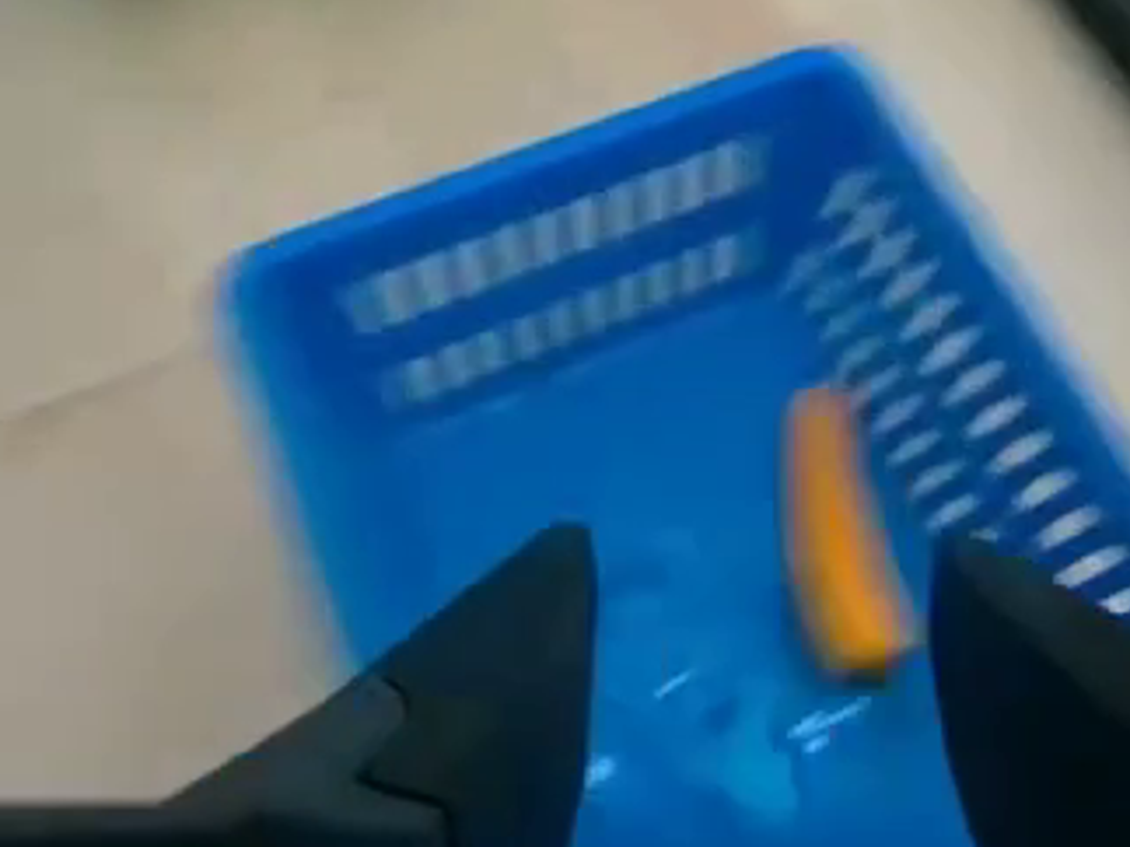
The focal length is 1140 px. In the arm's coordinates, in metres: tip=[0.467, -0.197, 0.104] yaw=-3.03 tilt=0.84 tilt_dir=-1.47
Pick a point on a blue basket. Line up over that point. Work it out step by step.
Blue basket: at (533, 337)
Where the gripper would land: (713, 753)
Offset right in the picture ≈ -0.033 m
Offset up in the picture ≈ 0.071 m
Picture right, in the arm's axes = (cos(yaw), sin(yaw)) = (cos(-3.03), sin(-3.03)) = (-0.994, -0.111)
Picture up, in the arm's axes = (-sin(yaw), cos(yaw)) = (0.111, -0.994)
Move = offset right × picture right + offset up × picture up = -0.033 × (-0.994, -0.111) + 0.071 × (0.111, -0.994) = (0.041, -0.067) m
New position = tip + move = (0.467, -0.197) + (0.041, -0.067) = (0.508, -0.264) m
Distance to move = √(0.041² + (-0.067)²) = 0.079 m
Lined up already (within 0.02 m)? 0.079 ≥ 0.02, so no
